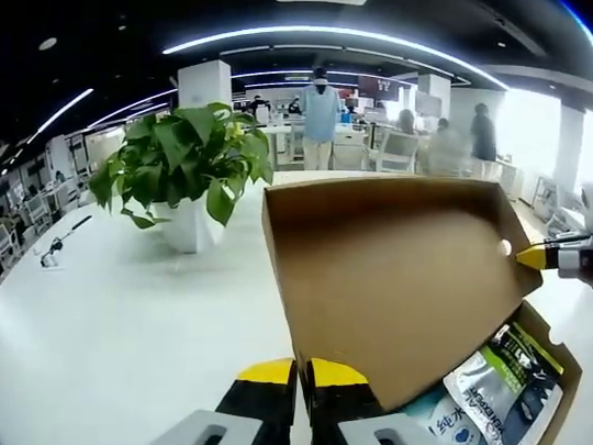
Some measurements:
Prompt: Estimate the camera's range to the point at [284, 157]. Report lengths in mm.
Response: 3212 mm or so.

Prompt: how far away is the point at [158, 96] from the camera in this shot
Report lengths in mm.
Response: Looks like 4359 mm.

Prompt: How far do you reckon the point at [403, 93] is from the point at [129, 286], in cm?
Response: They're about 622.1 cm apart.

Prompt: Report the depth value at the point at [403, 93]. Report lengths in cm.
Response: About 467.6 cm.

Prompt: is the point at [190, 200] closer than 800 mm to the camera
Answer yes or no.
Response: Yes.

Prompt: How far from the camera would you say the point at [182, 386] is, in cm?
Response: The camera is 20.1 cm from the point at [182, 386].

